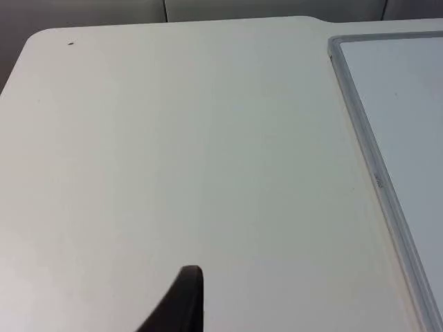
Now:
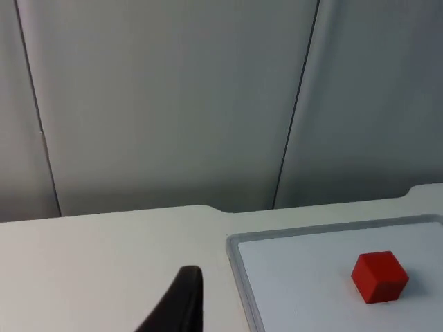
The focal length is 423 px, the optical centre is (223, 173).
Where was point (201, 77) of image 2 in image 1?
out of view
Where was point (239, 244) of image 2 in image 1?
[342, 43]
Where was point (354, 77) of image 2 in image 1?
out of view
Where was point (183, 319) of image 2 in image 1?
on the gripper
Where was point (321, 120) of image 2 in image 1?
out of view
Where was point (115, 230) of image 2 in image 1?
[220, 32]
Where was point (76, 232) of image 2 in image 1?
[186, 32]
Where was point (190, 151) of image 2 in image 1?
out of view
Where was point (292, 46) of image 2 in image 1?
out of view
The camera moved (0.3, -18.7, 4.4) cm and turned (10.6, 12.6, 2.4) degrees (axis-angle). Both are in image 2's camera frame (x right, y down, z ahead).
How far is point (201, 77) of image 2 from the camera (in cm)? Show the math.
Same point in image 1: out of view, so can't triangulate
Depth ≈ 63.6 cm
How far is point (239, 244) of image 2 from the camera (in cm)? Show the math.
Same point in image 1: (342, 43)
Lens distortion: small
Corrected for the turn = (342, 43) rotated by (-10.6, -12.6, -2.4) degrees = (240, 126)
Disparity in y = 126 - 244 = -118 px
Pixels from centre = 126 - 173 = -47 px
Depth = (focal length × move down - pixels from centre × move ahead) / disparity = (423 × (-18.7) - (-47) × 4.4) / (-118) = (-7910.1 - (-206.8)) / (-118) = -7703.3 / (-118) = 65.3 cm
